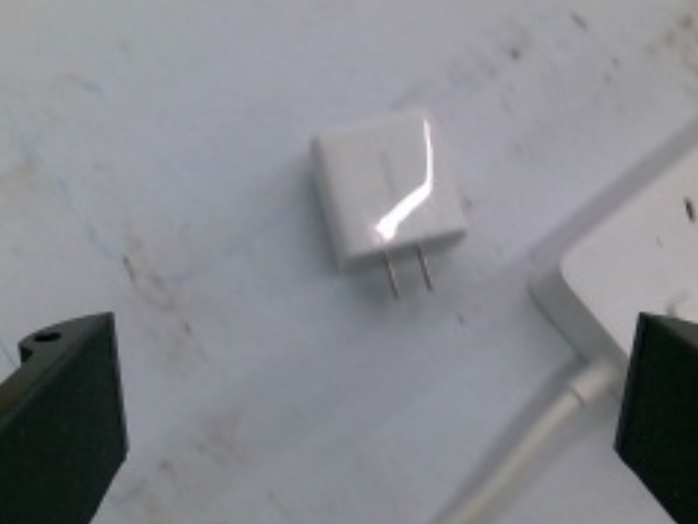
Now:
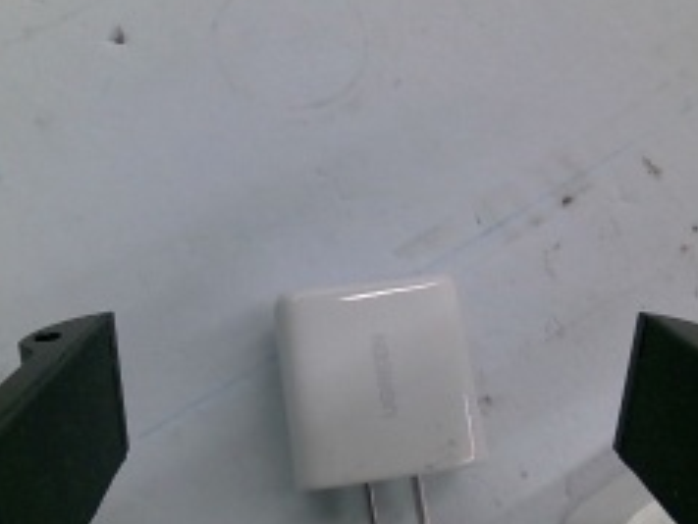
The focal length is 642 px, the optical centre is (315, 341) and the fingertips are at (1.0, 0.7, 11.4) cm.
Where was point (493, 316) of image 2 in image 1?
[468, 144]
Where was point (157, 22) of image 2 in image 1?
out of view
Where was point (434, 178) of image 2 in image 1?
[414, 50]
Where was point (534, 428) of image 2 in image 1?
[504, 219]
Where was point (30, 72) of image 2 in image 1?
[109, 11]
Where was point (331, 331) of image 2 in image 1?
[351, 156]
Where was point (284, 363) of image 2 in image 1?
[322, 182]
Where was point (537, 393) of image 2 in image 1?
[504, 195]
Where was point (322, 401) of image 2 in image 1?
[350, 201]
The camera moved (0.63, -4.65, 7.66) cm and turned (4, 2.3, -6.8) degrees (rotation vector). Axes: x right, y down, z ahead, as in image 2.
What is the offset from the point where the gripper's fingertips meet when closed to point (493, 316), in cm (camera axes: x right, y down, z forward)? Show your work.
Match in image 1: (468, 144)
Lens distortion: small
Without the rotation = (468, 144) rotated by (-4, -2.3, 6.8) degrees = (458, 211)
Parallax in y = 211 − 316 = -105 px
Pixels from centre = 211 − 341 = -130 px
Depth = (focal length × move down − pixels from centre × move ahead) / parallax = (642 × (-4.65) − (-130) × 7.66) / (-105) = (-2985.3 − (-995.8)) / (-105) = -1989.5 / (-105) = 18.9 cm
Right of the camera = (x − centre x) × depth / focal length = (493 − 315) × 18.9 / 642 = 5.2 cm
Down from the camera = (y − centre y) × depth / focal length = (316 − 341) × 18.9 / 642 = -0.7 cm
Offset = (right, down, depth) − fingertips = (5.2, -0.7, 18.9) − (1.0, 0.7, 11.4) = (4.2, -1.4, 7.5) cm
Is that point where the fingertips would close? no
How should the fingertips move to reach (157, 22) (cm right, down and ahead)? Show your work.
Match in image 1: out of view, so can't triangulate
Depth by eye ≈ 20.3 cm
Right of the camera = (x − centre x) × depth / focal length = (157 − 315) × 20.3 / 642 = -5.0 cm
Down from the camera = (y − centre y) × depth / focal length = (22 − 341) × 20.3 / 642 = -10.1 cm
Offset = (right, down, depth) − fingertips = (-5.0, -10.1, 20.3) − (1.0, 0.7, 11.4) = (-6.0, -10.8, 8.9) cm
Is that point where the fingertips would close? no
